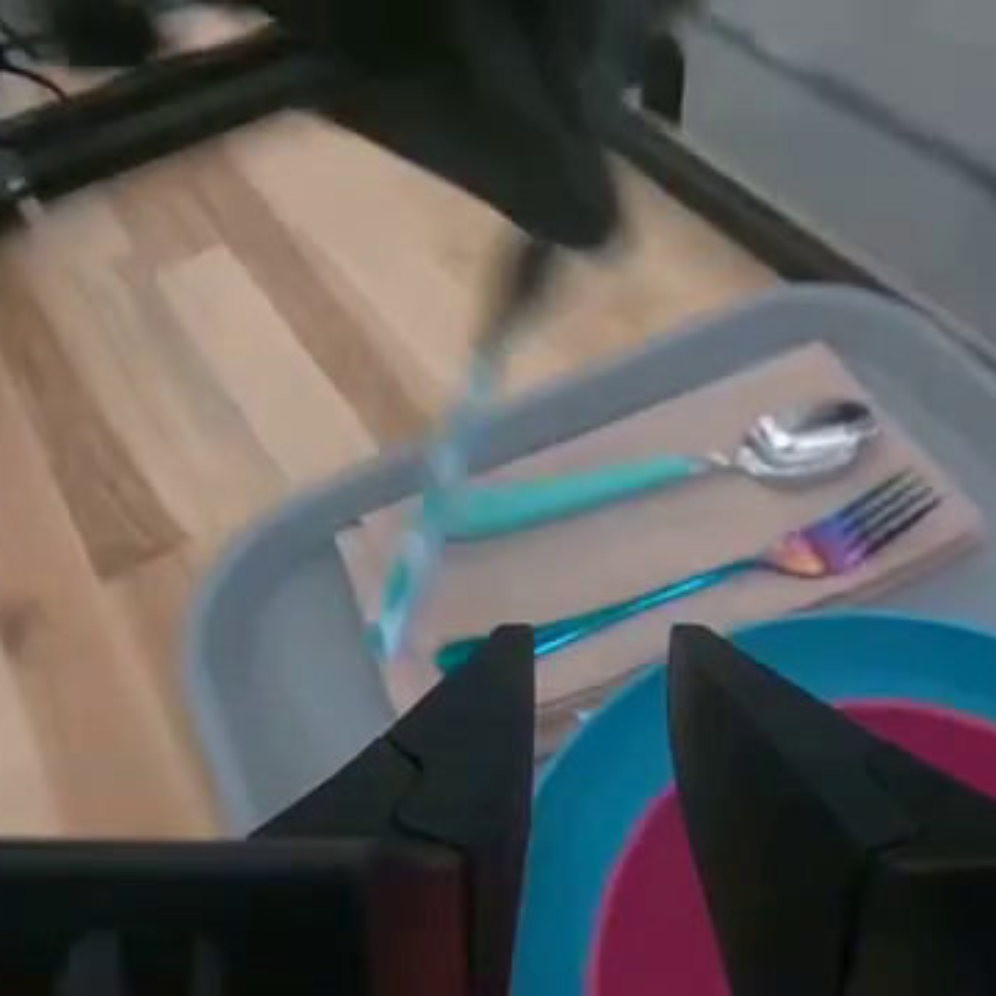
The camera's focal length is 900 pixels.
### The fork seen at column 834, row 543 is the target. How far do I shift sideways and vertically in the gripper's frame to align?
right 11.6 centimetres, down 8.7 centimetres

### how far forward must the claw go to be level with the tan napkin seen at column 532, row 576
23.4 centimetres

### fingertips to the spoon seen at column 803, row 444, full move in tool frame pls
right 11.2 centimetres, down 5.7 centimetres, forward 27.7 centimetres

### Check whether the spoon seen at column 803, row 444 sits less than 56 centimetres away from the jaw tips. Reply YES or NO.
YES

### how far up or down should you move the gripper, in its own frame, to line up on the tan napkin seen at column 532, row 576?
down 10.0 centimetres

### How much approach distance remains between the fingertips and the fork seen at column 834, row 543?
23.8 centimetres

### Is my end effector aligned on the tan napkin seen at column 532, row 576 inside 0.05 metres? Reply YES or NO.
NO

